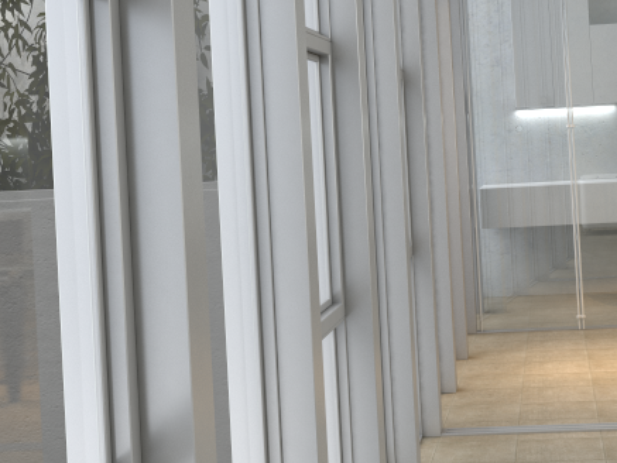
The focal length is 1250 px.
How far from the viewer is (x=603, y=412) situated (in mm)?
5725

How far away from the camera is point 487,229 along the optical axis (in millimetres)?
8182

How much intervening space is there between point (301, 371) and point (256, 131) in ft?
1.75

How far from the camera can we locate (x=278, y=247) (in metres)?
2.78

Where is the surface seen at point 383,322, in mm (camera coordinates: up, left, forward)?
(-329, -274, 4597)

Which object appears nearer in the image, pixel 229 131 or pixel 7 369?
pixel 7 369

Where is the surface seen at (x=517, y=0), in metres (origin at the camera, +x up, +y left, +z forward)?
(1.50, -1.36, 8.00)

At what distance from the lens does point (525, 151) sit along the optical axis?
26.5ft

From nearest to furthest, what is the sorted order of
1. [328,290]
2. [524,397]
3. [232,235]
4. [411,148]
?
[232,235] → [328,290] → [411,148] → [524,397]

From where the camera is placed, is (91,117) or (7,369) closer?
(7,369)

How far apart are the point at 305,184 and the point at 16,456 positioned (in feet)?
4.29

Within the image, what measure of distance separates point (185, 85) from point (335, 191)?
176cm

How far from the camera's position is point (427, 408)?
218 inches

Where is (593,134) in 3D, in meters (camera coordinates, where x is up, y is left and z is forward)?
(0.62, -1.84, 7.96)

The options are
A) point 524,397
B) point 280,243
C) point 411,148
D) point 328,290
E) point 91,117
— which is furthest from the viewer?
point 524,397

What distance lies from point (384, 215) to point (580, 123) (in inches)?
148

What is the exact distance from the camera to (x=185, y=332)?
188 centimetres

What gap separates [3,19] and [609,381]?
531cm

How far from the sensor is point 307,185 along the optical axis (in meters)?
2.79

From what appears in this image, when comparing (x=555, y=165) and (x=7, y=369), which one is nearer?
(x=7, y=369)

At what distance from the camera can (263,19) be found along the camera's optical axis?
9.02 ft

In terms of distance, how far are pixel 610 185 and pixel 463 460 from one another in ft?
11.1

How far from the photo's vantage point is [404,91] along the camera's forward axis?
5438mm
